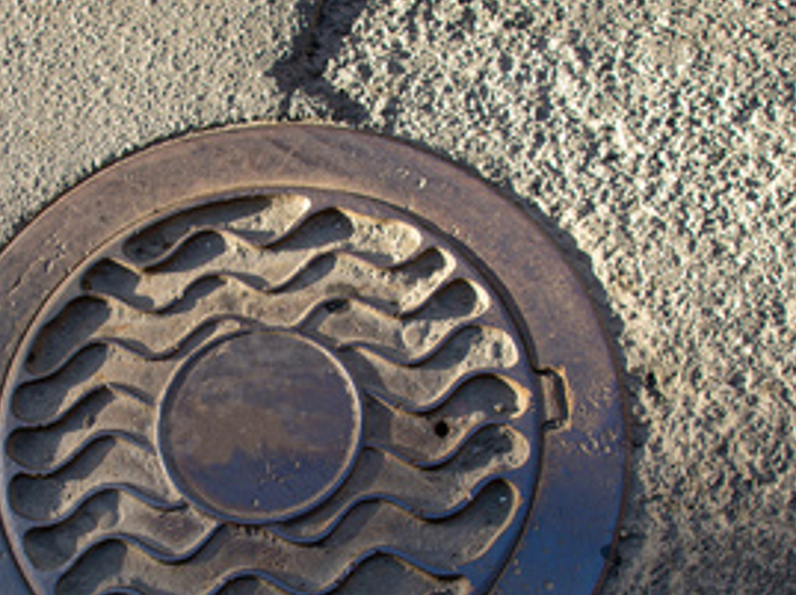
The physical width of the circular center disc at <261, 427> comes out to 0.21 m.
